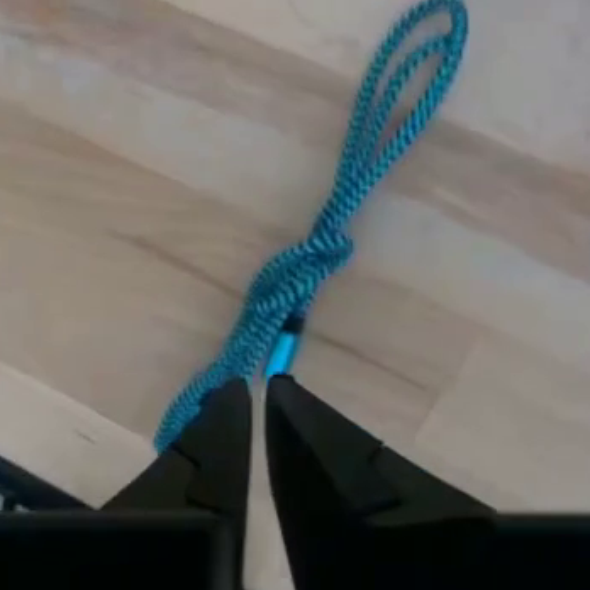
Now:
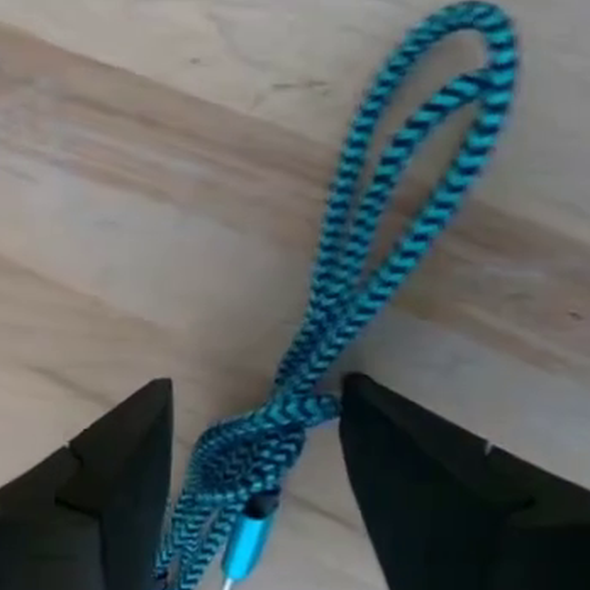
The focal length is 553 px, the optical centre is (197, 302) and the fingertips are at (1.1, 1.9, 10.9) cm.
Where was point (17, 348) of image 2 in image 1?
[113, 221]
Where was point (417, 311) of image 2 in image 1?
[407, 193]
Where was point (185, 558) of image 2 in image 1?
[247, 354]
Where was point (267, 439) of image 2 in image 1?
[306, 264]
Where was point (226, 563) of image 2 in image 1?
[268, 365]
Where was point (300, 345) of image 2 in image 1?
[331, 203]
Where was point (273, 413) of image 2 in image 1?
[312, 245]
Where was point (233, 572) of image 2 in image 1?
[273, 369]
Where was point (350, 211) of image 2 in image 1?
[368, 113]
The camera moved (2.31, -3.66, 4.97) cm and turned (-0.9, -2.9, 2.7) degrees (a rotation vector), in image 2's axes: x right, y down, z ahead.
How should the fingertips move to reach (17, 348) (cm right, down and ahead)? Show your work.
Match in image 1: (113, 221)
Lens distortion: small
Without the rotation = (113, 221) rotated by (0.9, 2.9, -2.7) degrees = (137, 216)
Disparity in y = 216 - 348 = -132 px
Pixels from centre = 216 - 302 = -86 px
Depth = (focal length * move down - pixels from centre * move ahead) / disparity = (553 * (-3.66) - (-86) * 4.97) / (-132) = (-2023.98 - (-427.42)) / (-132) = -1596.56 / (-132) = 12.1 cm
Right of the camera = (x - centre x) * depth / focal length = (17 - 197) * 12.1 / 553 = -3.9 cm
Down from the camera = (y - centre y) * depth / focal length = (348 - 302) * 12.1 / 553 = 1.0 cm
Offset = (right, down, depth) - fingertips = (-3.9, 1.0, 12.1) - (1.1, 1.9, 10.9) = (-5.0, -0.9, 1.2) cm
Between the fingers? maybe
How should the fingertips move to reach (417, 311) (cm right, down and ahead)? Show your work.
Match in image 1: (407, 193)
Lens distortion: small
Without the rotation = (407, 193) rotated by (0.9, 2.9, -2.7) degrees = (435, 171)
Disparity in y = 171 - 311 = -140 px
Pixels from centre = 171 - 302 = -131 px
Depth = (focal length * move down - pixels from centre * move ahead) / disparity = (553 * (-3.66) - (-131) * 4.97) / (-140) = (-2023.98 - (-651.07)) / (-140) = -1372.91 / (-140) = 9.8 cm
Right of the camera = (x - centre x) * depth / focal length = (417 - 197) * 9.8 / 553 = 3.9 cm
Down from the camera = (y - centre y) * depth / focal length = (311 - 302) * 9.8 / 553 = 0.2 cm
Offset = (right, down, depth) - fingertips = (3.9, 0.2, 9.8) - (1.1, 1.9, 10.9) = (2.8, -1.7, -1.1) cm
Between the fingers? no
